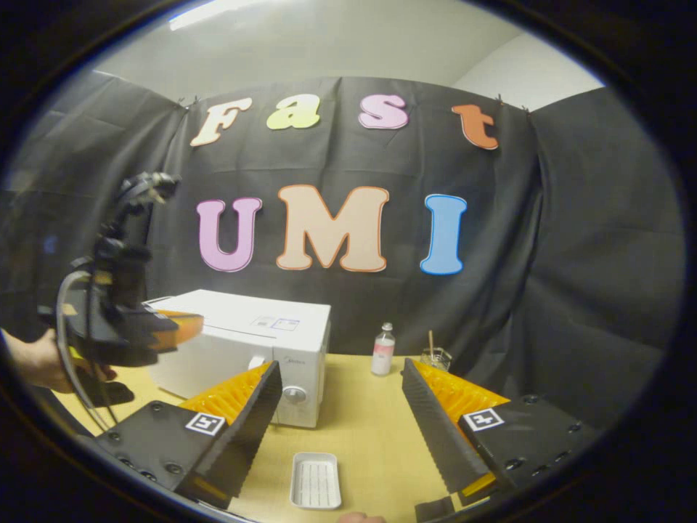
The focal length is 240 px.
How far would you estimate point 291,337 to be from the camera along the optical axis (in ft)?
1.241

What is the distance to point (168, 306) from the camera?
41.4cm

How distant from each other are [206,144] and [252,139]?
244mm

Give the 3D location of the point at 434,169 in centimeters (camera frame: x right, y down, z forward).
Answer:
(31.6, -38.0, 74.8)

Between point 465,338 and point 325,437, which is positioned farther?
point 465,338

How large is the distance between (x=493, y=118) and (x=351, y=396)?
132.6cm

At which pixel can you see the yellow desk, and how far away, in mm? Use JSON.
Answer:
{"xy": [368, 435], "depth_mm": 367}

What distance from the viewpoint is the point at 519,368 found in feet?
2.144

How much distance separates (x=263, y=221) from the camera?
2.533ft

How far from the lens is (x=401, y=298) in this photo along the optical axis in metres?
0.779

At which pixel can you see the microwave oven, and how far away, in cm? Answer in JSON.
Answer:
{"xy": [252, 341], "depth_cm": 35.4}

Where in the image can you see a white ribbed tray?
[316, 481]

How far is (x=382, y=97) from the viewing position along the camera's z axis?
0.755m

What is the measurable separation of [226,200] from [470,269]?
0.957m

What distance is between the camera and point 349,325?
2.573 feet

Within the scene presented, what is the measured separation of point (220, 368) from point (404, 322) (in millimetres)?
619

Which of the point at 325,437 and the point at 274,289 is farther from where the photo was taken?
the point at 274,289

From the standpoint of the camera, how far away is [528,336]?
65.7 cm

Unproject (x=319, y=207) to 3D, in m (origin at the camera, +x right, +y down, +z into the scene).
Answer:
(-0.096, -0.209, 0.768)

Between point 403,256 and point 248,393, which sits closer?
point 248,393
